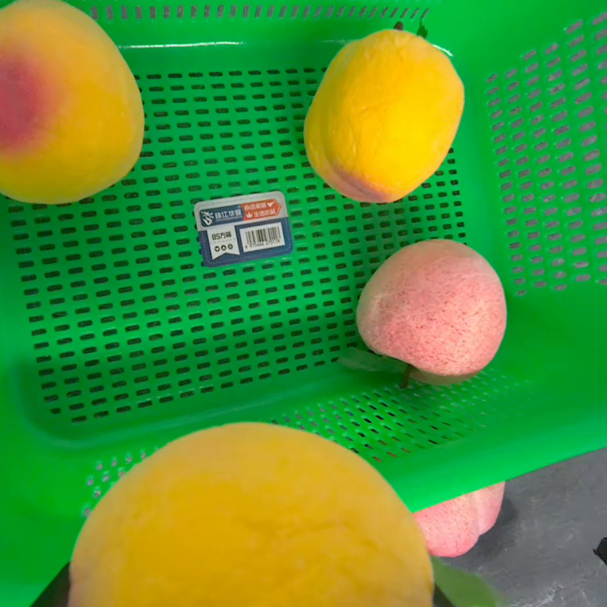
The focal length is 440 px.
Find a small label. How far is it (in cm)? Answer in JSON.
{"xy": [241, 224], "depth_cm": 25.2}
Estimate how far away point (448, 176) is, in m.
0.290
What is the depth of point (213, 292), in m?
0.248
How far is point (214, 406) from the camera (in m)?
0.249
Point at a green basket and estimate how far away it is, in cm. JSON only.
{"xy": [2, 344], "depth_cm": 21.7}
